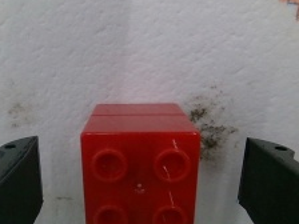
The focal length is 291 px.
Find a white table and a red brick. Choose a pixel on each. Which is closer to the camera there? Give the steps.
White table: at (130, 47), depth ~ 10.4 cm
Red brick: at (139, 181), depth ~ 7.6 cm
Depths: 7.6 < 10.4
Closer: red brick
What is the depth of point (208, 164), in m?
0.116
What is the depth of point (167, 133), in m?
0.073
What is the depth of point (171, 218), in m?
0.078
